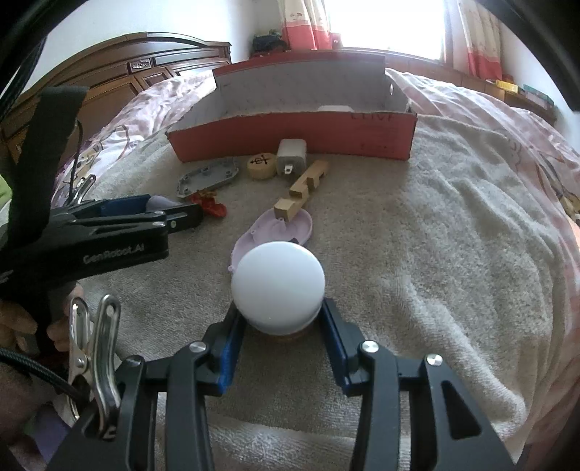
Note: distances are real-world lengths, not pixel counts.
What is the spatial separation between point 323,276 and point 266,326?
0.03m

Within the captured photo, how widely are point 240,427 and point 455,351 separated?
0.411 feet

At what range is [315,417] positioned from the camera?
0.285 ft

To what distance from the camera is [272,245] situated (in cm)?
10.4

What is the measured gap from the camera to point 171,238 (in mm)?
178

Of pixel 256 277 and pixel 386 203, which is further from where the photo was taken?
pixel 386 203

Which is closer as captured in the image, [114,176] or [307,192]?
[307,192]

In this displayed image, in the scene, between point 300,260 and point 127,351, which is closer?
point 300,260

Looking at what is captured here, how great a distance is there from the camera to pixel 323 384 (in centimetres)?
9.7

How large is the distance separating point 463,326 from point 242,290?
131 millimetres

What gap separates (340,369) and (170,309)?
118 mm

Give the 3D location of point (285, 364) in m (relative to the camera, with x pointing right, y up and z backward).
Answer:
(0.003, -0.063, -0.107)

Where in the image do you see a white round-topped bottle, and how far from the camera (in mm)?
(278, 286), 93 mm

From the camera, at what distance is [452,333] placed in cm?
9.3

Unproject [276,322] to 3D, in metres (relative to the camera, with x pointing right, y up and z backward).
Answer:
(-0.002, -0.031, -0.087)

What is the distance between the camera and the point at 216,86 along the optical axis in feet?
0.97

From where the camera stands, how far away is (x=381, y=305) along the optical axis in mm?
116

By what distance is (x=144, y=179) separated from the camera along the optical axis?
255 millimetres
